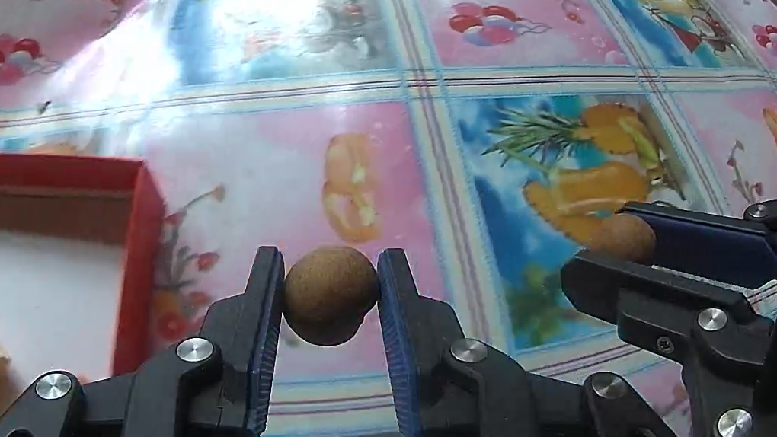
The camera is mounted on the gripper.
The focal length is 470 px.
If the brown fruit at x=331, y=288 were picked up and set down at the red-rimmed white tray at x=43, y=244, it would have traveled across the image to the left.
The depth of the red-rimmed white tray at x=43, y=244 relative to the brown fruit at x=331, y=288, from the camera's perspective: farther.
